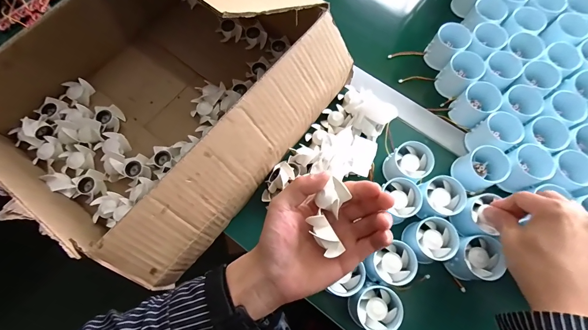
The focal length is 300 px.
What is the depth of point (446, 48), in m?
0.47
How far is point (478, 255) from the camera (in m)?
0.36
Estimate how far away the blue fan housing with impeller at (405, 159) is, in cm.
42.1
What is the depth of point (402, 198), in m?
0.38
